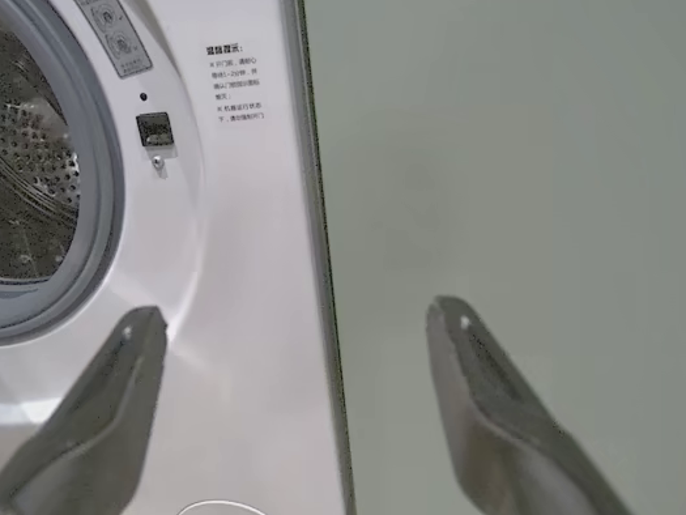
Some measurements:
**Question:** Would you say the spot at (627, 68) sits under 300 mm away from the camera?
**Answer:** no

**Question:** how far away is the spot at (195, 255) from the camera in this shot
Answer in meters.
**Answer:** 0.453

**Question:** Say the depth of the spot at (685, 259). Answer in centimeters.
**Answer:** 41.8

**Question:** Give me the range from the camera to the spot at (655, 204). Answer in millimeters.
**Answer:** 401

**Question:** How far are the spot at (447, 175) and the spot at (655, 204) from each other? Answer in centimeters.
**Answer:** 12.7

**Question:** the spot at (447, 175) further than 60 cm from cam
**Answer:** no

